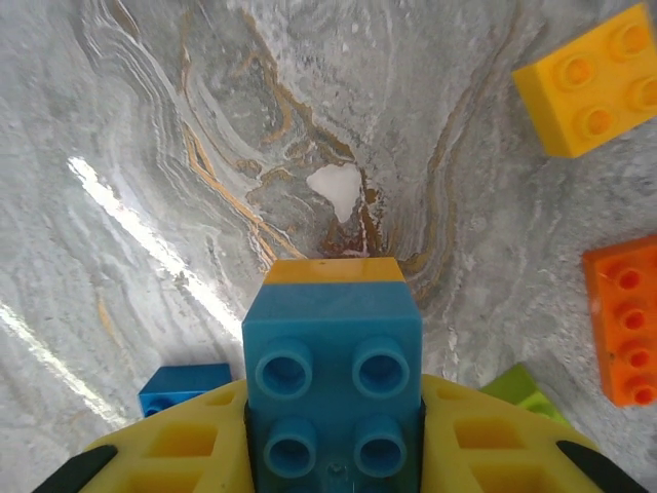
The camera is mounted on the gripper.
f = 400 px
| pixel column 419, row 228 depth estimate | 0.151 metres |
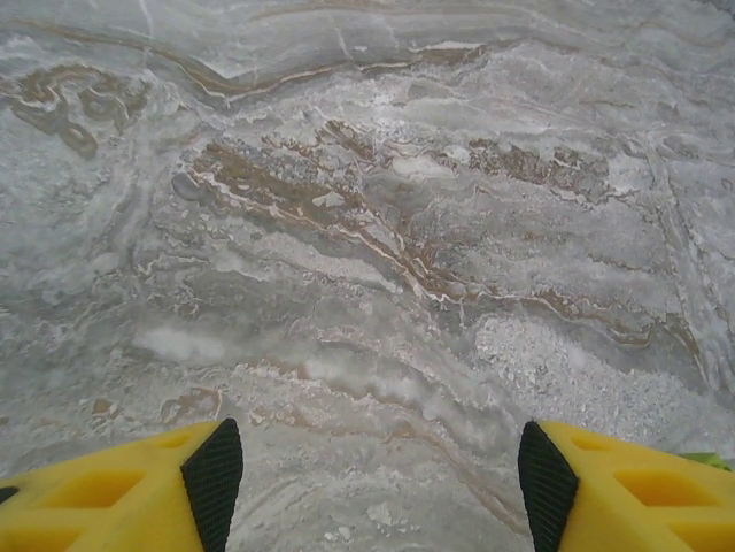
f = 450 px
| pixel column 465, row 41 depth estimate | 0.318 metres |
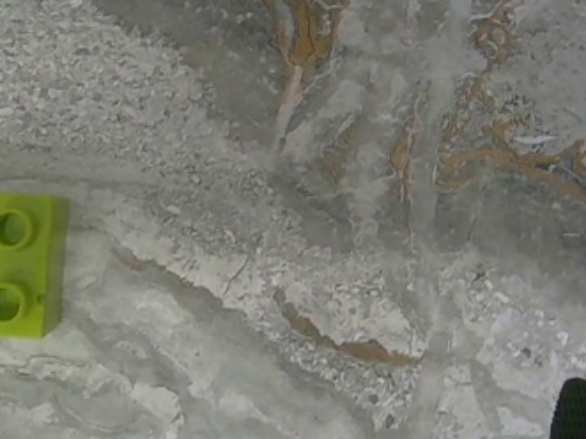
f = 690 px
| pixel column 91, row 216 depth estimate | 0.168 metres |
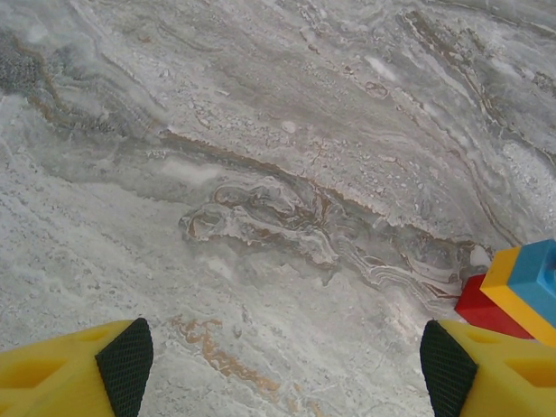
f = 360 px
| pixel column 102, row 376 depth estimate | 0.071 metres |
